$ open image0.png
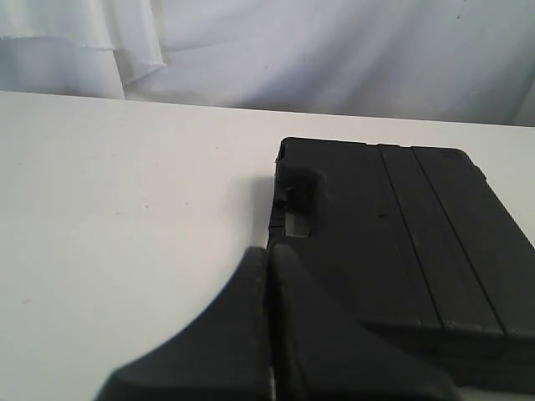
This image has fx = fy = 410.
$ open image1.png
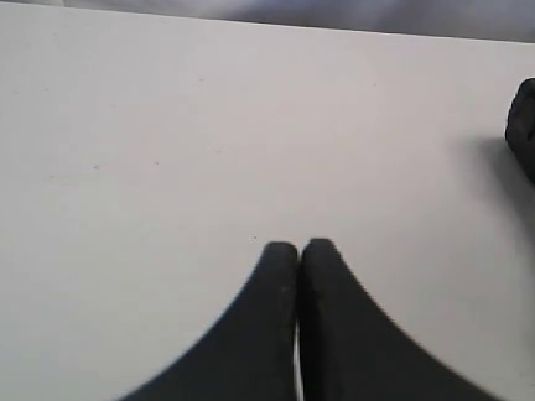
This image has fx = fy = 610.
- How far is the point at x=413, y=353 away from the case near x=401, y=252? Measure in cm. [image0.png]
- 7 cm
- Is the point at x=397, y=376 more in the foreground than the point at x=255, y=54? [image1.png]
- yes
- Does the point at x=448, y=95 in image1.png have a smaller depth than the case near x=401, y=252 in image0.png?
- no
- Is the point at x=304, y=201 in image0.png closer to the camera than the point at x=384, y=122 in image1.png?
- yes
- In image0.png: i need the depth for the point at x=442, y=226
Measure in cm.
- 34 cm
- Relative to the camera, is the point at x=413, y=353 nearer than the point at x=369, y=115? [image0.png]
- yes
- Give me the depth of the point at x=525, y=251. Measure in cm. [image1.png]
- 39 cm
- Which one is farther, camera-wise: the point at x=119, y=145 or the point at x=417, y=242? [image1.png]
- the point at x=119, y=145
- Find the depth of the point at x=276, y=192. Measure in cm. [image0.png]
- 41 cm
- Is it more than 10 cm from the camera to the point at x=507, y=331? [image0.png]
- yes
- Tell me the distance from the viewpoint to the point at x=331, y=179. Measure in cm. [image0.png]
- 40 cm
